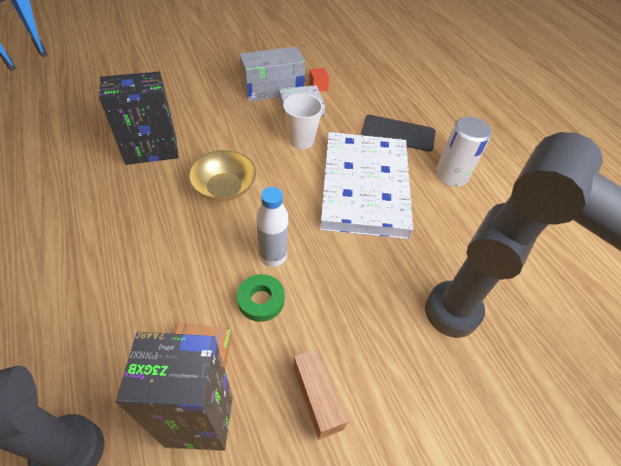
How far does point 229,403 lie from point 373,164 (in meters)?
0.495

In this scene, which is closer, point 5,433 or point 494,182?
point 5,433

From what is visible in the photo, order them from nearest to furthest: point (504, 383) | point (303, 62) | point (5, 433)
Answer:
point (5, 433) → point (504, 383) → point (303, 62)

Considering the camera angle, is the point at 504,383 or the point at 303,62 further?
the point at 303,62

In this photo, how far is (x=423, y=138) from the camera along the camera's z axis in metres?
0.900

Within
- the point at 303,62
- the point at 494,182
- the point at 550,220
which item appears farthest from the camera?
the point at 303,62

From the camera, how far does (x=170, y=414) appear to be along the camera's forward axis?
0.396 meters

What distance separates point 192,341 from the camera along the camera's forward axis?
40.5cm

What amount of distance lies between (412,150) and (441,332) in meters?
0.404

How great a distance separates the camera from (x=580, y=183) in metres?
0.379

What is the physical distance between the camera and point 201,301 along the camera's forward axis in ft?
2.140

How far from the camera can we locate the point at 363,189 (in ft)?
2.545

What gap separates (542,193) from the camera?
402 millimetres

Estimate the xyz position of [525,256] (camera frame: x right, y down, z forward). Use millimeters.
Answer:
(240, 27, 478)

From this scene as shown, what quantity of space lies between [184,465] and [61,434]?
0.485ft

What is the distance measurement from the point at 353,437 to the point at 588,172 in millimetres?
408

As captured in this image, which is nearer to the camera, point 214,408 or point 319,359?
point 214,408

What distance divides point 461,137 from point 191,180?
0.479 meters

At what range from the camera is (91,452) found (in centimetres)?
49.3

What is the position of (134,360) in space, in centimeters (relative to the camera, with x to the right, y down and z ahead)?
(-16.1, 11.7, 39.1)

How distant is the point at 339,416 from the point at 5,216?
2.101 ft

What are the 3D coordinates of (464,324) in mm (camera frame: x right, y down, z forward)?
(222, 132, 618)

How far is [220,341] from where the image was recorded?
1.922ft
